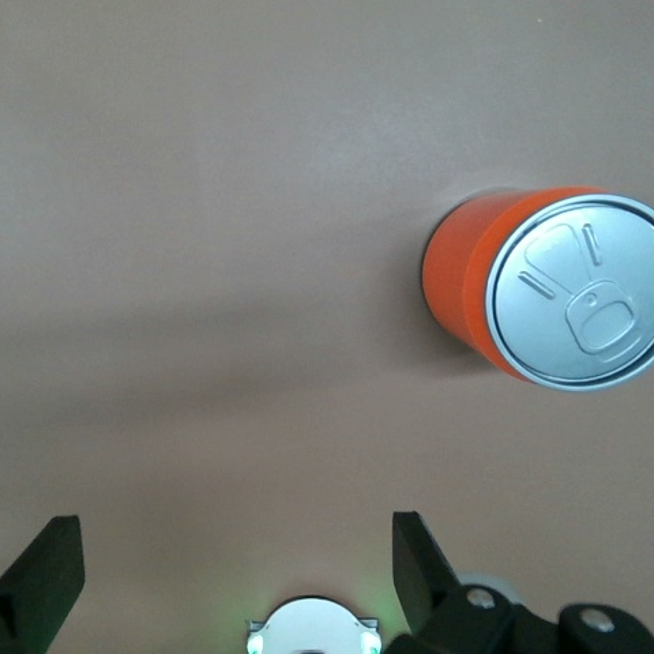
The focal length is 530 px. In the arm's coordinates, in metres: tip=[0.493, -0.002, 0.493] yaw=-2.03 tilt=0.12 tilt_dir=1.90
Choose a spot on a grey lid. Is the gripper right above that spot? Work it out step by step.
Grey lid: at (589, 282)
Where the gripper would land: (295, 296)
Offset right in the picture ≈ 0.249 m
Offset up in the picture ≈ 0.040 m
Picture right, in the arm's axes = (cos(yaw), sin(yaw)) = (cos(-2.03), sin(-2.03)) = (-0.443, -0.896)
Picture up, in the arm's axes = (-sin(yaw), cos(yaw)) = (0.896, -0.443)
Move = offset right × picture right + offset up × picture up = 0.249 × (-0.443, -0.896) + 0.040 × (0.896, -0.443) = (-0.074, -0.241) m
Target = tip + move = (0.493, -0.002) + (-0.074, -0.241) = (0.419, -0.243) m
Length of the move = √((-0.074)² + (-0.241)²) = 0.252 m
Lined up (within 0.02 m)? 0.252 ≥ 0.02, so no
